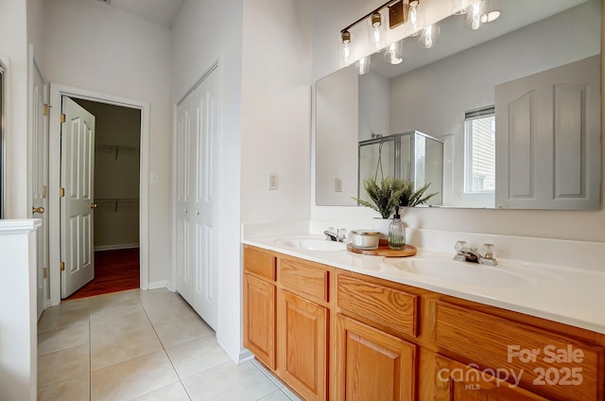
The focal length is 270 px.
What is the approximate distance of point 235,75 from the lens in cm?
170

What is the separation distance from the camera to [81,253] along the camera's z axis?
2834 millimetres

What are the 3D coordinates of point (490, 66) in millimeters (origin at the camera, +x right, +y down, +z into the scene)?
(785, -560, 1138)

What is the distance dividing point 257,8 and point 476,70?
4.29 ft

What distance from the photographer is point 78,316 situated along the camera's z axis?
2.24m

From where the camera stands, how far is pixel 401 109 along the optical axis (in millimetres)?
1471

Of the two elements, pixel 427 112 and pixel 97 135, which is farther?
pixel 97 135

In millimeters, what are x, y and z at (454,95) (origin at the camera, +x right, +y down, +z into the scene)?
(705, -490, 1264)

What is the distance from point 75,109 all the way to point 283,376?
3.08 meters

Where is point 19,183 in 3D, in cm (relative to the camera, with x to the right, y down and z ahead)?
(-146, -9, 141)

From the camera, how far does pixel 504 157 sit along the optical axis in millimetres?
1097

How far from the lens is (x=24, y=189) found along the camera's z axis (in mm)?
1411

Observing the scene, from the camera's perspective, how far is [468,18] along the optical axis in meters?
1.20

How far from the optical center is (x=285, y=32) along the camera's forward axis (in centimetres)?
183

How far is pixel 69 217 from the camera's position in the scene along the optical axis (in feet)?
8.52

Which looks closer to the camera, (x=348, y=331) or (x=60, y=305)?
(x=348, y=331)

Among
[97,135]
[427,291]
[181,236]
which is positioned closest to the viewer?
[427,291]

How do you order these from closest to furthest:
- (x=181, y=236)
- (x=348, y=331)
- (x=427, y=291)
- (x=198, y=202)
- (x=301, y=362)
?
(x=427, y=291)
(x=348, y=331)
(x=301, y=362)
(x=198, y=202)
(x=181, y=236)

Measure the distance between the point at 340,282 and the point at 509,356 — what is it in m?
0.54

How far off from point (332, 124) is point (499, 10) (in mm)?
996

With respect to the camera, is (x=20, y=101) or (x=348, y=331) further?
(x=20, y=101)

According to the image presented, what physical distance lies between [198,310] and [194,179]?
112 cm

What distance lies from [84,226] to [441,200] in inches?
134
